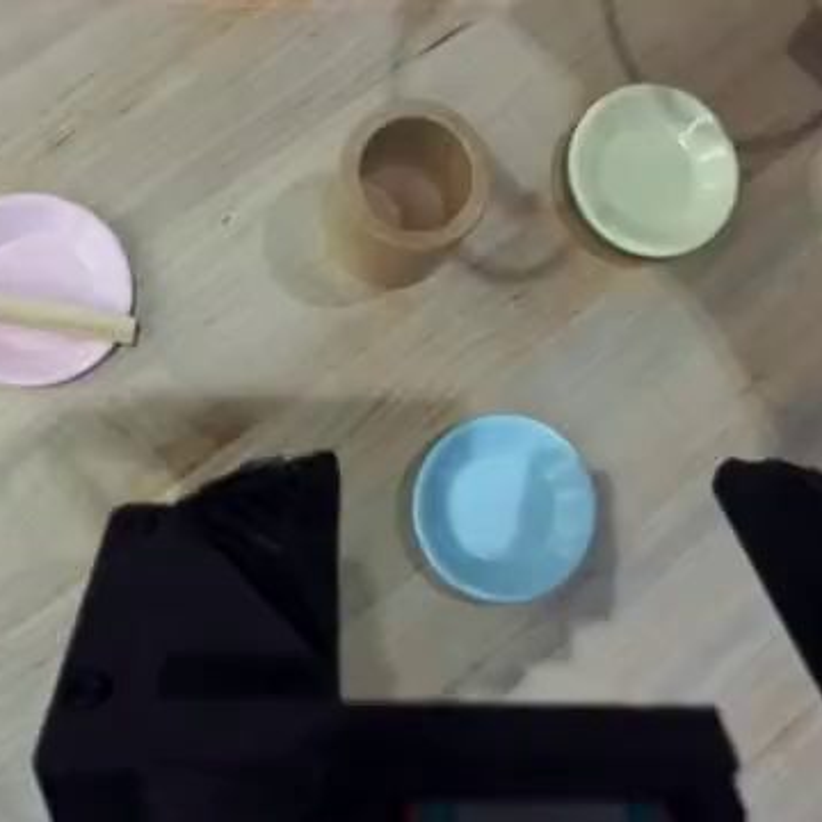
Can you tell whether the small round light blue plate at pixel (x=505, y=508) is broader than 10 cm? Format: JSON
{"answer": false}
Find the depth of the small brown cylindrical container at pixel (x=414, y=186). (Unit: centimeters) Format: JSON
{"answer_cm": 35.9}
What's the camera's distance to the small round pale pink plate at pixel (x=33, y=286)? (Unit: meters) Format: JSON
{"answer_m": 0.341}
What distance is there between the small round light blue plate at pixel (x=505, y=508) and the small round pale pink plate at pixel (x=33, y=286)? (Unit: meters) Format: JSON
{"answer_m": 0.219}
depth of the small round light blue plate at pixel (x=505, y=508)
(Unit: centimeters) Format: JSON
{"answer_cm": 35.8}
